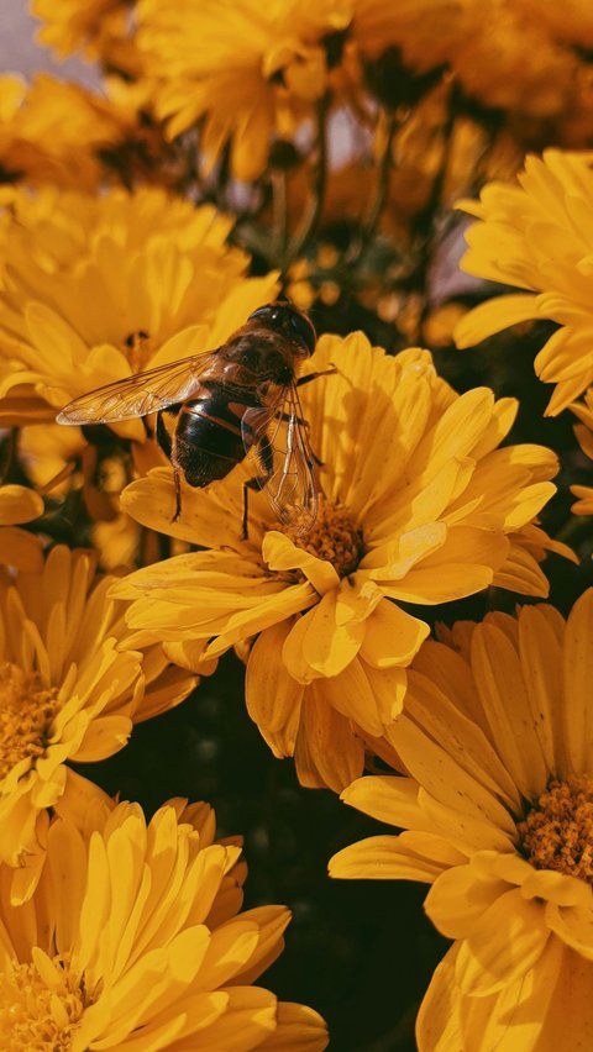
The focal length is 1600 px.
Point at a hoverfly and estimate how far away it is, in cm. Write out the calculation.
Location: (229, 411)
Opposite edges: (71, 401), (305, 424)
Size in the image = sqrt((305 - 71)^2 + (424 - 401)^2) = 235 px
Actual size: about 1.7 cm
Distance = focal length * actual size / size in the image = 1600 * 1.7 / 235 = 11.6 cm
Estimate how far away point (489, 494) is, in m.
0.103
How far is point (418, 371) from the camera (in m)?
0.110
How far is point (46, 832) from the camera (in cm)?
10.2
